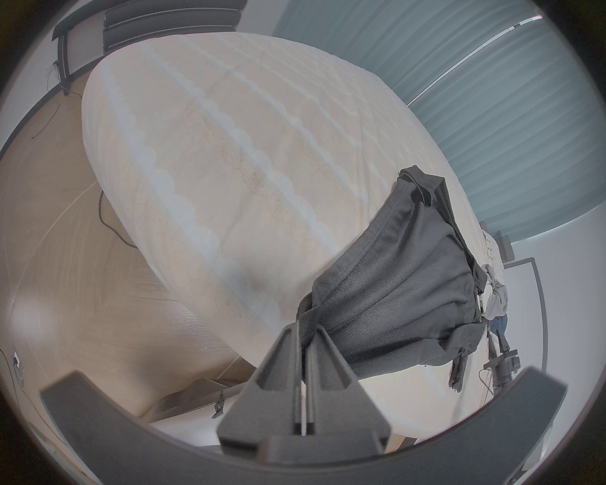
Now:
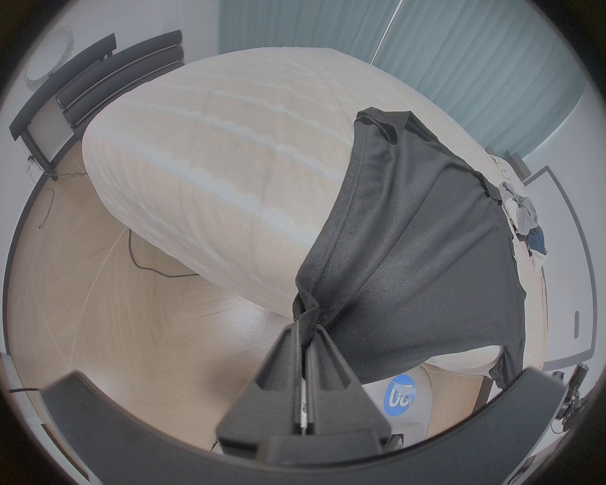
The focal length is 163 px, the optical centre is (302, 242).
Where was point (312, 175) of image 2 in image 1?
[295, 227]
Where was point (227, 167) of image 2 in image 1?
[197, 182]
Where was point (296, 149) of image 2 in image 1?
[291, 184]
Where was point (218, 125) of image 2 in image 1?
[213, 117]
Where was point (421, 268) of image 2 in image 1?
[375, 359]
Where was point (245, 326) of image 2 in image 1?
[188, 322]
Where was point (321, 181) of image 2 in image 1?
[303, 238]
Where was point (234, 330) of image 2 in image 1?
[176, 323]
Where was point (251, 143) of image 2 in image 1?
[240, 157]
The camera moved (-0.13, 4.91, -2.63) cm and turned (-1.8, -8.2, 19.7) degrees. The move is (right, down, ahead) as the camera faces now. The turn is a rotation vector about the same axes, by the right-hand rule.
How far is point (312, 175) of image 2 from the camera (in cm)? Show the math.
In image 1: (295, 227)
Lens distortion: small
Without the rotation = (295, 227) rotated by (1.8, 8.2, -19.7) degrees = (312, 221)
Disparity in y = 221 − 175 = 46 px
Pixels from centre = 221 − 242 = -21 px
Depth = (focal length × move down − pixels from centre × move ahead) / disparity = (163 × 4.91 − (-21) × (-2.63)) / 46 = (800.33 − 55.23) / 46 = 745.1 / 46 = 16.2 cm
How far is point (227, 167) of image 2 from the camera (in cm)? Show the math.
In image 1: (197, 182)
Lens distortion: too large to triangulate
Depth by eye ≈ 13.6 cm
